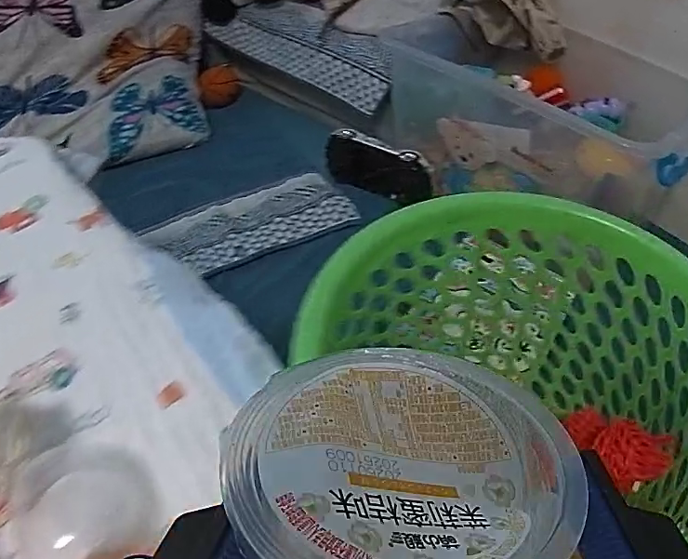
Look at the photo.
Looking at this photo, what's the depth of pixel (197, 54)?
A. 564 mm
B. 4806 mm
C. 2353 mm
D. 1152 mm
D
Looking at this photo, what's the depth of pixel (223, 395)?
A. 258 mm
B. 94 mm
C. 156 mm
A
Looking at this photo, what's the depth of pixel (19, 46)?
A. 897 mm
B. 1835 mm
A
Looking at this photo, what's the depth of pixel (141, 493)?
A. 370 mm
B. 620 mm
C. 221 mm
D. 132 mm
C
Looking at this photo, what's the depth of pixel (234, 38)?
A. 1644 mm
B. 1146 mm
B
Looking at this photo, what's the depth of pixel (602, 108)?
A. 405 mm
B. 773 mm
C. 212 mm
B
